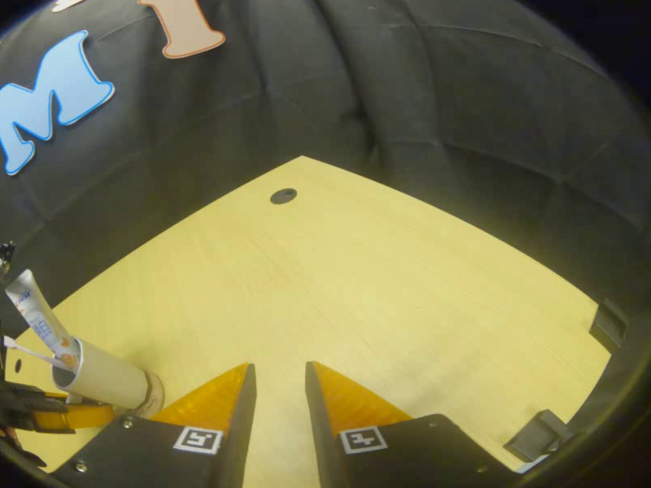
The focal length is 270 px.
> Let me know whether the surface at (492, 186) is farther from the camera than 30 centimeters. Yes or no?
Yes.
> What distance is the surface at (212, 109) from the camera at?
Roughly 46.9 centimeters.
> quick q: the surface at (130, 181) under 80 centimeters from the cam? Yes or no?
Yes.
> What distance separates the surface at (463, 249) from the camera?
Roughly 29.7 centimeters.
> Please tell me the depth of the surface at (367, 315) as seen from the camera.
Roughly 26.0 centimeters.
